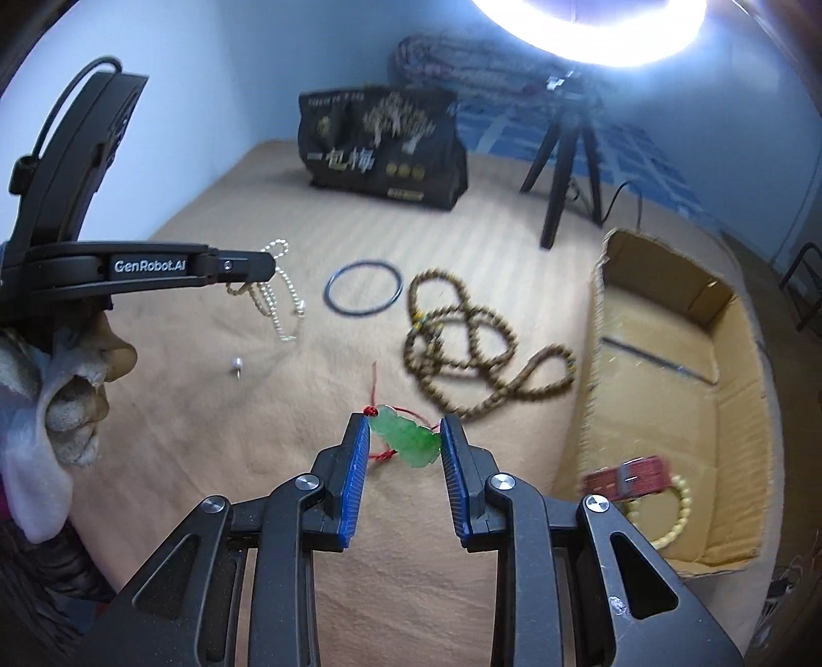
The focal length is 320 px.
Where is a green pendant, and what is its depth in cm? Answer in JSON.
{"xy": [415, 443], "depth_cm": 12.0}
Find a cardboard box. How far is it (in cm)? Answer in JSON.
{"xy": [672, 383], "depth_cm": 19.5}
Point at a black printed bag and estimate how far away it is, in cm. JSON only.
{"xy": [375, 140], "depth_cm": 33.3}
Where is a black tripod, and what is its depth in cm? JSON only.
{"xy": [572, 121], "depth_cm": 23.5}
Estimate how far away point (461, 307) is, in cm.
25.3
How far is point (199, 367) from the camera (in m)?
0.24
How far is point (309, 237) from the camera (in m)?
0.34
